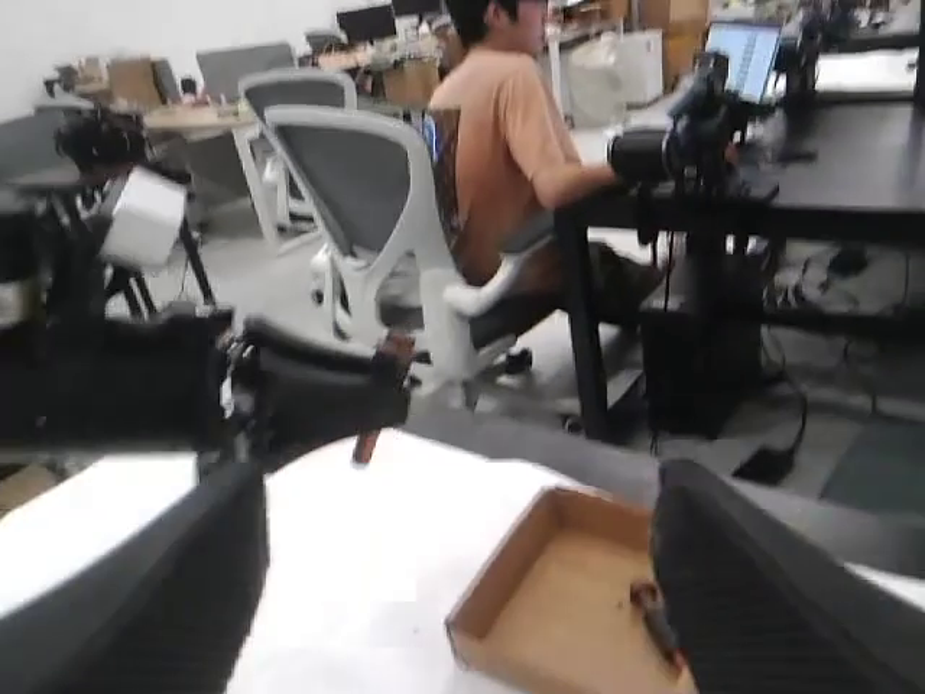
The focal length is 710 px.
Not the pixel distance, the real one: how far is the box at pixel (547, 622) from the sleeve at pixel (535, 129), in cm? Leave out the unit.
Answer:
108.8
I'm trying to figure out if the box at pixel (547, 622) or the sleeve at pixel (535, 129) is closer to the camera. Which?
Answer:
box
Does a 20 cm opening suffice to grasp the sleeve at pixel (535, 129) across its width? Return a boolean.
Answer:
True
